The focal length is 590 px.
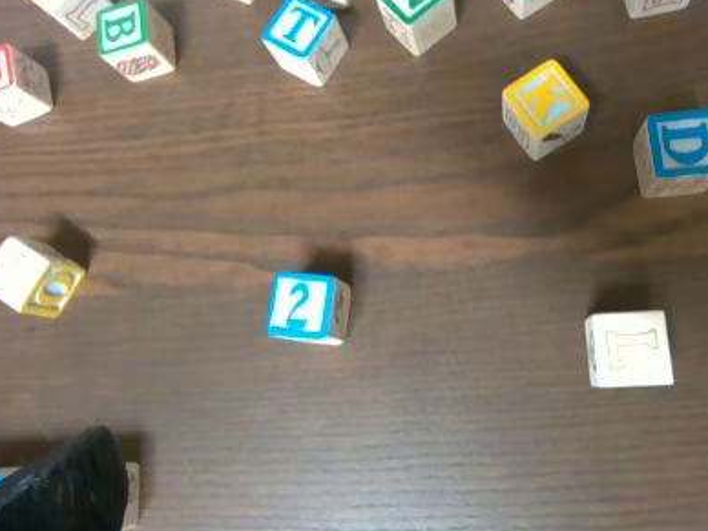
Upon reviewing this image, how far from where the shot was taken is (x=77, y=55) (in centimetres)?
37.5

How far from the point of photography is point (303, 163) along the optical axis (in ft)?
1.059

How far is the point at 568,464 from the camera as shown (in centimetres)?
26.1

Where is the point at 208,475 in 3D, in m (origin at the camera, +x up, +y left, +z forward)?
(-0.103, 0.071, 0.303)

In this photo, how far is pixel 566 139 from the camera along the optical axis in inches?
11.26

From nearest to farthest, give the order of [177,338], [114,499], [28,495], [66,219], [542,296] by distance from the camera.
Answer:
[28,495], [114,499], [542,296], [177,338], [66,219]

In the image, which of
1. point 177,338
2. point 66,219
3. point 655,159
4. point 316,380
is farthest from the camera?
point 66,219

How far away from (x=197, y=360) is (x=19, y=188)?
0.518 ft

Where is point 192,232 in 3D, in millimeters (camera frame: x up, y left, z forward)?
(18, 87, 331)

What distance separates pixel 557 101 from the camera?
0.263 m

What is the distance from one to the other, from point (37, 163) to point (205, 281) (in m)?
0.136

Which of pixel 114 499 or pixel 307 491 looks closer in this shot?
pixel 114 499

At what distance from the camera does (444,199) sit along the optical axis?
299 mm

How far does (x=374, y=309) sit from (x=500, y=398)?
0.245ft

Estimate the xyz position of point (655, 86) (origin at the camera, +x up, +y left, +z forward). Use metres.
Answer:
(0.090, -0.153, 0.283)

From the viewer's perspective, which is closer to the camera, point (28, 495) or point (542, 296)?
point (28, 495)

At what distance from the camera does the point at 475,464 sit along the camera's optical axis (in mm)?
272

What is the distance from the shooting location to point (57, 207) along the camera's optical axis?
356 mm

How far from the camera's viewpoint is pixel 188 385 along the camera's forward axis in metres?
0.315

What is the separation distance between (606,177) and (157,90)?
257 mm

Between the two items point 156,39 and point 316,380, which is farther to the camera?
point 156,39

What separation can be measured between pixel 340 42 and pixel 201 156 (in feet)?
0.327

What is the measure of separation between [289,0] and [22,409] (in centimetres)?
26.0
